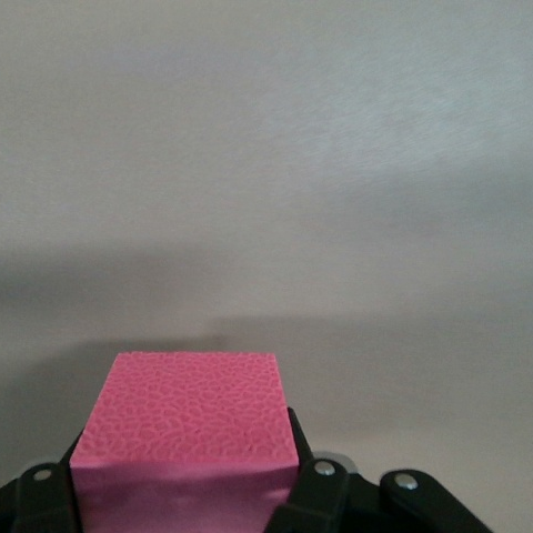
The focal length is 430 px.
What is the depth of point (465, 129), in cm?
21.2
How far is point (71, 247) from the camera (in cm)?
22.0
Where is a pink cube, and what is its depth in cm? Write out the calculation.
Pixel: (184, 450)
Edge pixels: (79, 442), (293, 442)
Size in the image = 293 - 79 = 214 px
Real size ~ 6.1 cm
Depth = focal length * real size / size in the image = 430 * 6.1 / 214 = 12.3 cm
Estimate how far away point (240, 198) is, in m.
0.217
